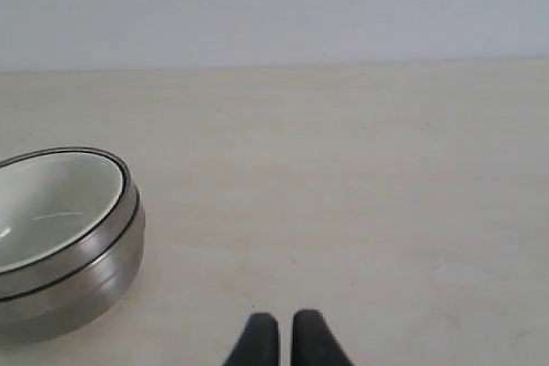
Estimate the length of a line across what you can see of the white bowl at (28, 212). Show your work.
Physical size ≈ 13.8 cm
Edge pixels: (38, 151), (38, 341)
Size in the image = 341 - 151 = 190 px
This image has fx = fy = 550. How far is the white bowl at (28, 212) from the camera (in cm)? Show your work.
Distance from the camera = focal length × physical size / size in the image = 550 × 13.8 / 190 = 39.9 cm
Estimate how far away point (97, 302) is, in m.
0.338
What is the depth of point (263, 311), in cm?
37.0
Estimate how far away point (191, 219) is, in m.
0.458
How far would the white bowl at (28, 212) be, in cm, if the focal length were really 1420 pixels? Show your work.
Distance from the camera = focal length × physical size / size in the image = 1420 × 13.8 / 190 = 103.1 cm
